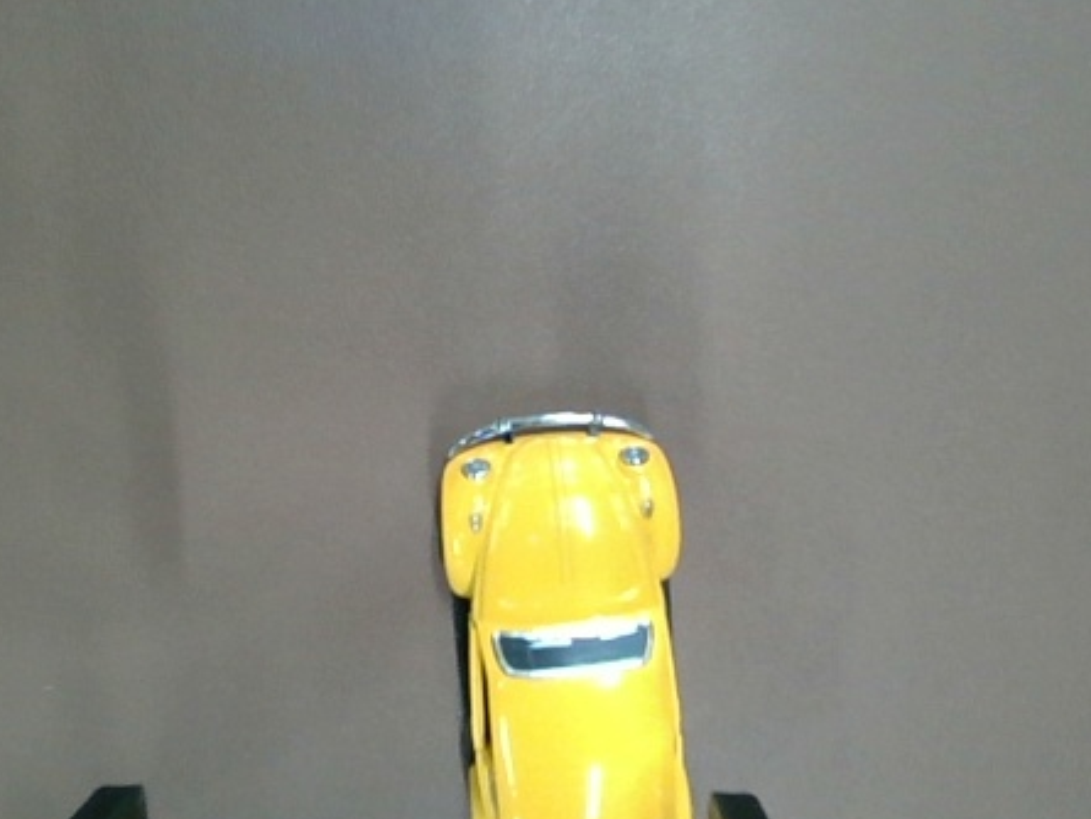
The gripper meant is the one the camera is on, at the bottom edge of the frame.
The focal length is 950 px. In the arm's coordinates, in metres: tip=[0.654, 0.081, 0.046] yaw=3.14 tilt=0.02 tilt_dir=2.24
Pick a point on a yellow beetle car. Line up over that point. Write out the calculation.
Yellow beetle car: at (567, 687)
Spot straight below the gripper: (445, 707)
Gap right in the image ≈ 0.024 m
Gap up in the image ≈ 0.017 m
Image right, in the arm's axes = (cos(yaw), sin(yaw)) = (cos(3.14), sin(3.14)) = (-1.000, 0.002)
Image up, in the arm's axes = (-sin(yaw), cos(yaw)) = (-0.002, -1.000)
Move = gap right × image right + gap up × image up = 0.024 × (-1.000, 0.002) + 0.017 × (-0.002, -1.000) = (-0.024, -0.017) m
New position = tip + move = (0.654, 0.081) + (-0.024, -0.017) = (0.630, 0.064) m
Distance to move = √((-0.024)² + (-0.017)²) = 0.029 m
Already lined up (within 0.02 m)? 0.029 ≥ 0.02, so no
